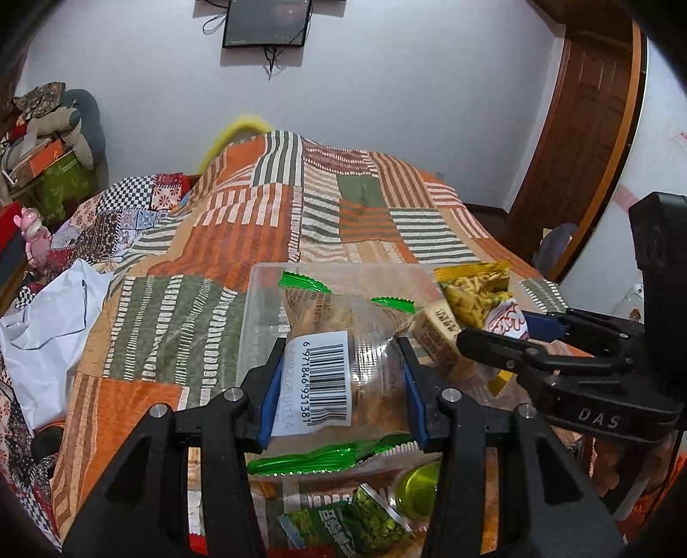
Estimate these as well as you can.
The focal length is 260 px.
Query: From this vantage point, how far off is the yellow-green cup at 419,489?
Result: 12.3 cm
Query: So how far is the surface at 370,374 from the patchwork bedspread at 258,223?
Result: 37.1 cm
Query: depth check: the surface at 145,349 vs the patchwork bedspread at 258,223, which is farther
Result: the patchwork bedspread at 258,223
